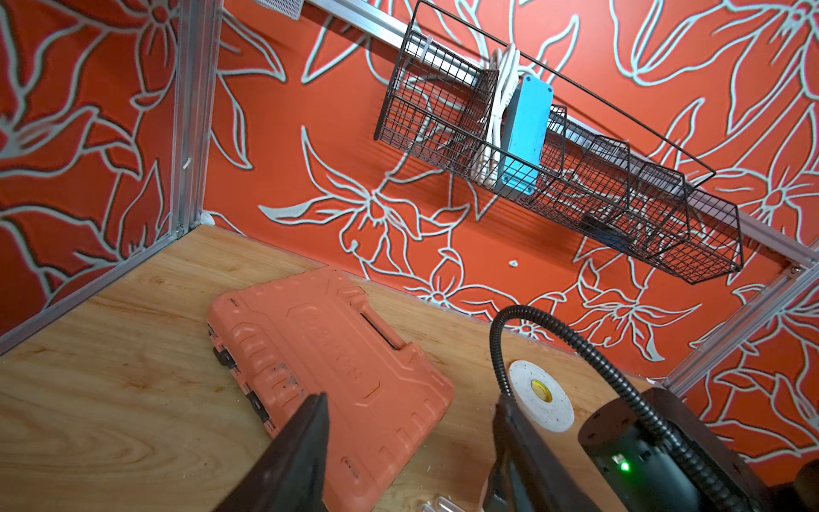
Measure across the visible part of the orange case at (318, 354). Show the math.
Actual size ≈ 25.9 cm
Edge pixels: (264, 284), (404, 465)
Size in the image = sqrt((404 - 264)^2 + (465 - 284)^2) = 229 px
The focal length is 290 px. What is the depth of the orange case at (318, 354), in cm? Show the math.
Depth = focal length * actual size / size in the image = 290 * 25.9 / 229 = 32.8 cm
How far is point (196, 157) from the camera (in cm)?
47.8
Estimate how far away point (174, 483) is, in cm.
23.8
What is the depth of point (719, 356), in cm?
71.4
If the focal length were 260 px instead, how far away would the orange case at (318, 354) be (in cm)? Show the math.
Depth = focal length * actual size / size in the image = 260 * 25.9 / 229 = 29.4 cm
